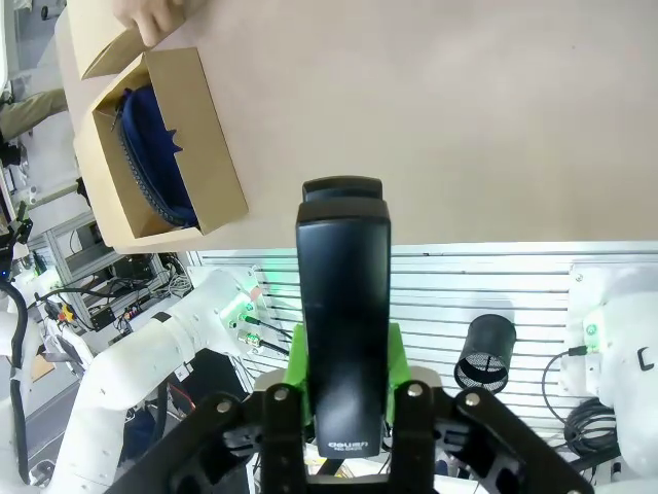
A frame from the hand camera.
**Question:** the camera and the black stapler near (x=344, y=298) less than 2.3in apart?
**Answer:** No.

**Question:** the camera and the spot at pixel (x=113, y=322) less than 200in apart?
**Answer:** Yes.

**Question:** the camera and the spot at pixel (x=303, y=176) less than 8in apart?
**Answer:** No.

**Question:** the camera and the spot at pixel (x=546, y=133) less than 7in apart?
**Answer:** No.

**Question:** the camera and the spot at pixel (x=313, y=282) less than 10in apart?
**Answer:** Yes.

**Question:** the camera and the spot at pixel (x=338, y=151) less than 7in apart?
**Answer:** No.

